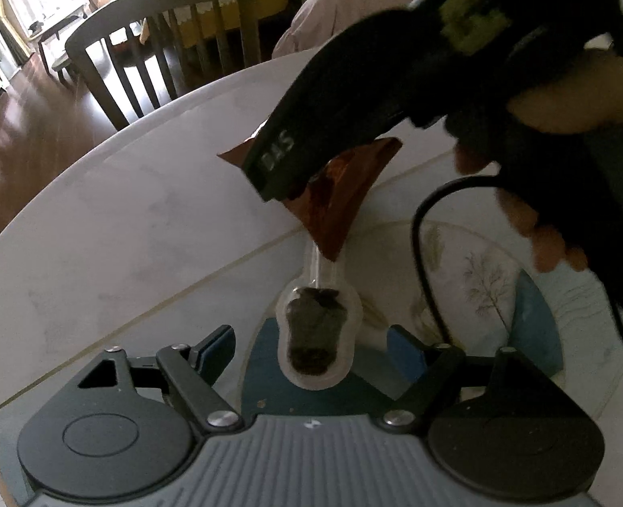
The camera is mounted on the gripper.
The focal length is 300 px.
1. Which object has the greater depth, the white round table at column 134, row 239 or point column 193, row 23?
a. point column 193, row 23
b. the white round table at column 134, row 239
a
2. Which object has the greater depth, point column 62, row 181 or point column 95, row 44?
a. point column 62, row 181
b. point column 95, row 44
b
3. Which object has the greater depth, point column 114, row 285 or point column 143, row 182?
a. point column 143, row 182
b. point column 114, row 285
a
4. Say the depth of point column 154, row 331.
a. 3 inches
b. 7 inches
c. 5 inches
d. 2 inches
b
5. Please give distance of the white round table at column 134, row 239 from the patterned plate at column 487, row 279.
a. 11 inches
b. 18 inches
a
